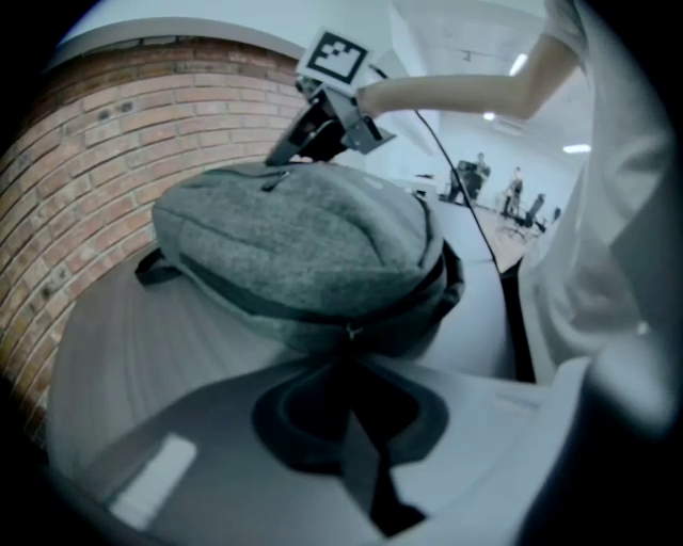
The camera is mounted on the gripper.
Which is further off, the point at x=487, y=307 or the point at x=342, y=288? the point at x=487, y=307
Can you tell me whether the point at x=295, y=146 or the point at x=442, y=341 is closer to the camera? the point at x=442, y=341
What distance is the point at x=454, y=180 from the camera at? approximately 2108 millimeters
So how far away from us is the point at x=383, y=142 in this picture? approximately 177 millimeters
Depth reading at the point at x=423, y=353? approximately 111 millimeters
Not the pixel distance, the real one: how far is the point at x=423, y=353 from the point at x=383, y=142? approximately 251 millimeters
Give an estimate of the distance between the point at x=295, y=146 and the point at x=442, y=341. approximately 267 millimeters
